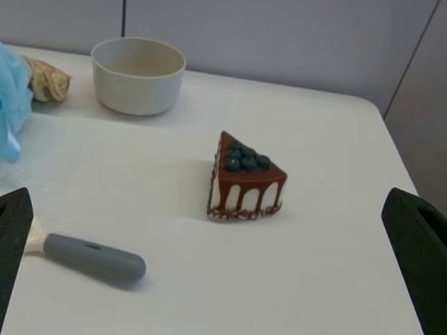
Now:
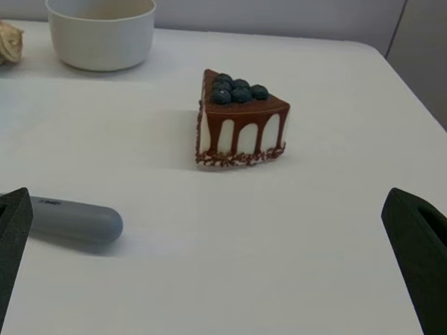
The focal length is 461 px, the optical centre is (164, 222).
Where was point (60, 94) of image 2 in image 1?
[99, 136]
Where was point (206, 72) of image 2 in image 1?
[223, 134]
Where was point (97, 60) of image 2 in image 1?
[132, 107]
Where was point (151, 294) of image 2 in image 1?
[163, 327]
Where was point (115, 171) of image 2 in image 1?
[141, 215]
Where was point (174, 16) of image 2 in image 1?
[201, 61]
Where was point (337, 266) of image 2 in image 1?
[308, 316]
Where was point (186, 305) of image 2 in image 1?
out of view
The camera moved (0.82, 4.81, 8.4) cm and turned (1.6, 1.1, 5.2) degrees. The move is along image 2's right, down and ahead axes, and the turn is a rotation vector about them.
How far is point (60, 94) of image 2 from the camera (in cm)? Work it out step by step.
In image 1: (99, 136)
Lens distortion: small
Corrected for the turn = (99, 136) rotated by (-1.6, -1.1, -5.2) degrees = (83, 156)
Disparity in y = 156 - 94 = 62 px
Pixels from centre = 156 - 222 = -66 px
Depth = (focal length · move down - pixels from centre · move ahead) / disparity = (461 · 4.81 - (-66) · 8.4) / 62 = (2217.41 - (-554.4)) / 62 = 2771.81 / 62 = 44.7 cm
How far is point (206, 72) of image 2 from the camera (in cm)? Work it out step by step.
In image 1: (223, 134)
Lens distortion: small
Corrected for the turn = (223, 134) rotated by (-1.6, -1.1, -5.2) degrees = (206, 143)
Disparity in y = 143 - 72 = 71 px
Pixels from centre = 143 - 222 = -79 px
Depth = (focal length · move down - pixels from centre · move ahead) / disparity = (461 · 4.81 - (-79) · 8.4) / 71 = (2217.41 - (-663.6)) / 71 = 2881.01 / 71 = 40.6 cm
